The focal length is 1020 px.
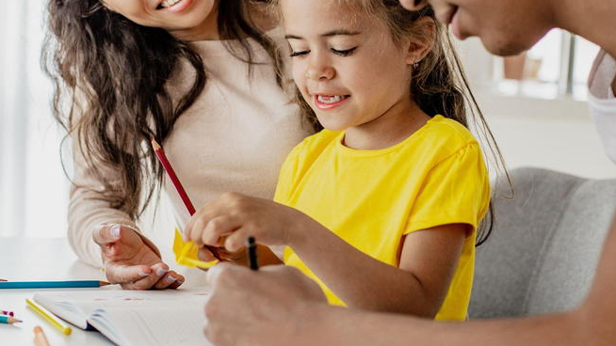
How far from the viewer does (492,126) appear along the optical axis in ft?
12.9

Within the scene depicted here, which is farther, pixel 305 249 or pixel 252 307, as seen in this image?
pixel 305 249

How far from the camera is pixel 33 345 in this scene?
0.94m

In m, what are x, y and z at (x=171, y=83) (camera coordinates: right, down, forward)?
(-0.25, -0.16, 1.85)

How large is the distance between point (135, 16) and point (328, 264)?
0.77m

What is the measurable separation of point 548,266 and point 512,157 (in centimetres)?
220

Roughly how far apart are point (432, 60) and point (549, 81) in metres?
2.77

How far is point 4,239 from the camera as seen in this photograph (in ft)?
6.07

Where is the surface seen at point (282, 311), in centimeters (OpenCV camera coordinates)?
(-2, 11, 82)

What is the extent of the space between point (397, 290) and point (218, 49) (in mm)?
818

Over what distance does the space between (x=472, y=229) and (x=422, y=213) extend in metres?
0.07

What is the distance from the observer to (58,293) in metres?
1.21

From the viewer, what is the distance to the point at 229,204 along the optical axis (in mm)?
1065

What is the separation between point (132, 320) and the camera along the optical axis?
99 cm

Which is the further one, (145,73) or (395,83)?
(145,73)

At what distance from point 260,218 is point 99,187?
84 centimetres

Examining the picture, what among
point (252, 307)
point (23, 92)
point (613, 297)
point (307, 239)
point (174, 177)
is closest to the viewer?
point (613, 297)

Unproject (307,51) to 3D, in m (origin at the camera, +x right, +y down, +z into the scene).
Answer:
(0.00, -0.17, 1.39)

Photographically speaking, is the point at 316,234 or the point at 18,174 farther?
the point at 18,174

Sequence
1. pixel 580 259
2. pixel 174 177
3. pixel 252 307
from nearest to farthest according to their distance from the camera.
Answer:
pixel 252 307 < pixel 174 177 < pixel 580 259

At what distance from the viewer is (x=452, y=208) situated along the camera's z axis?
1.24m

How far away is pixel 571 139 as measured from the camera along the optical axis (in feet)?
13.1

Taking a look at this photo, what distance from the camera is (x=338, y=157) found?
146 centimetres
